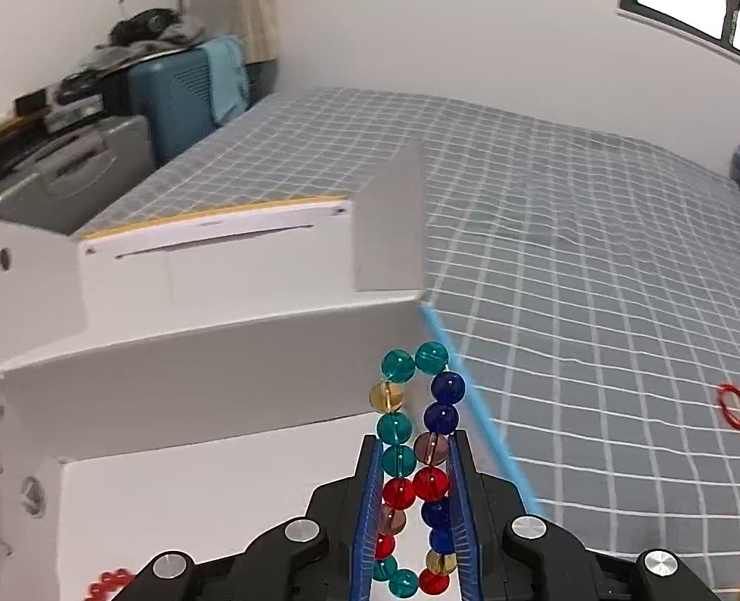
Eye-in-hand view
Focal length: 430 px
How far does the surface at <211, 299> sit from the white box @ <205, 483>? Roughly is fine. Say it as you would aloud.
two hundred thirty-five millimetres
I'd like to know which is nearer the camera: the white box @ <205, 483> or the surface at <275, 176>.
the white box @ <205, 483>
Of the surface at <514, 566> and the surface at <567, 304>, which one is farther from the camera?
the surface at <567, 304>
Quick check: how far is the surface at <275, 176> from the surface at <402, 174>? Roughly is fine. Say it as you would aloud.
five hundred forty-six millimetres
